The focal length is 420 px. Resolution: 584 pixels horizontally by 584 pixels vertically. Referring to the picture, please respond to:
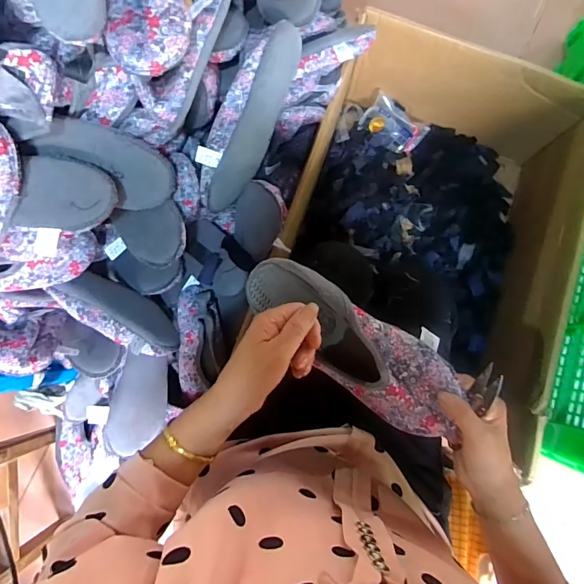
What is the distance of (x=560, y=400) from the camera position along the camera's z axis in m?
0.662

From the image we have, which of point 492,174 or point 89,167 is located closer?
point 89,167

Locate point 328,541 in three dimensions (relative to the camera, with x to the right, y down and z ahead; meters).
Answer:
(0.028, 0.192, 0.321)

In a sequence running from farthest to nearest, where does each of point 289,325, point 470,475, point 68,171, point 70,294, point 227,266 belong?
point 227,266
point 70,294
point 68,171
point 470,475
point 289,325

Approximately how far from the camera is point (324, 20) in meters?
0.615

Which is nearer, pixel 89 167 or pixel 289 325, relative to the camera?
pixel 289 325

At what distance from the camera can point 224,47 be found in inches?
22.05

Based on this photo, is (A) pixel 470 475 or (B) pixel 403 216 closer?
(A) pixel 470 475

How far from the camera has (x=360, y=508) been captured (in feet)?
1.343

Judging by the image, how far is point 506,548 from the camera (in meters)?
0.402

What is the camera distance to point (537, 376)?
27.53 inches

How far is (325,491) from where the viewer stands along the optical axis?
16.55 inches

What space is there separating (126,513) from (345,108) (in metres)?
0.908

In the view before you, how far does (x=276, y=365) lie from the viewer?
0.371 meters

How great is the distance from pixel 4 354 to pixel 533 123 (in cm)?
103.2

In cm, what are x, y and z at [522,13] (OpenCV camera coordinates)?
(59.6, -72.2, 108.1)

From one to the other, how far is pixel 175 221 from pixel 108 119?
0.477ft

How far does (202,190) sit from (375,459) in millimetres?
418

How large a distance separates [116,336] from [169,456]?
31.0cm

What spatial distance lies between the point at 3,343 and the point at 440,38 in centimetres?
84.8

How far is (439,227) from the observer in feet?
3.116

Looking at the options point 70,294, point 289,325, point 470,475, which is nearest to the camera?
point 289,325

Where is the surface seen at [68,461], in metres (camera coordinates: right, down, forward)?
(-0.430, 0.327, 0.804)
